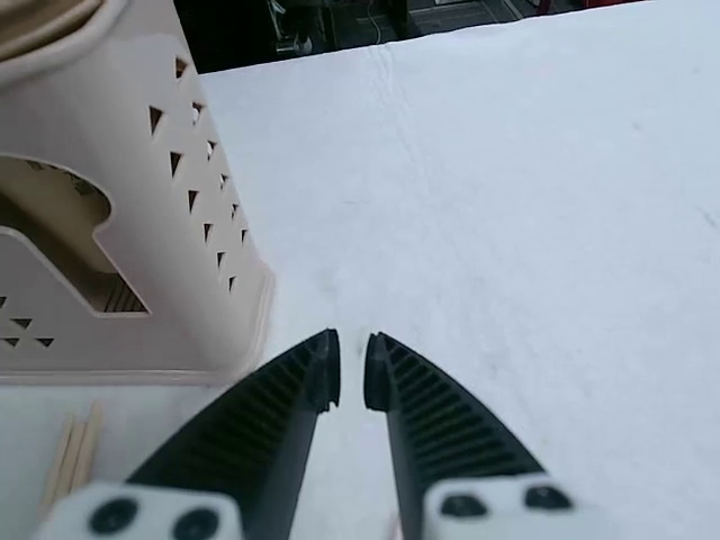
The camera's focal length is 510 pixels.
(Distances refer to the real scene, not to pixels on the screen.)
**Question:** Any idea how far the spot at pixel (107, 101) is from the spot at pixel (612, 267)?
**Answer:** 9.3 in

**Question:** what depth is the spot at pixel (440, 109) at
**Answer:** 13.9 in

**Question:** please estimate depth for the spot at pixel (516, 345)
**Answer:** 9.3 in

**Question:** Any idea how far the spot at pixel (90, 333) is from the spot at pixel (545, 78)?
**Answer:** 13.0 in

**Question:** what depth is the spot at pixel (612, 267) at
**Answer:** 10.3 in

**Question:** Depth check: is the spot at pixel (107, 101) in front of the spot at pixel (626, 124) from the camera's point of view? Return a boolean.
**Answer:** true

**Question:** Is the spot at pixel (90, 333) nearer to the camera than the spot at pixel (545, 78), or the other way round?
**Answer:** the spot at pixel (90, 333)

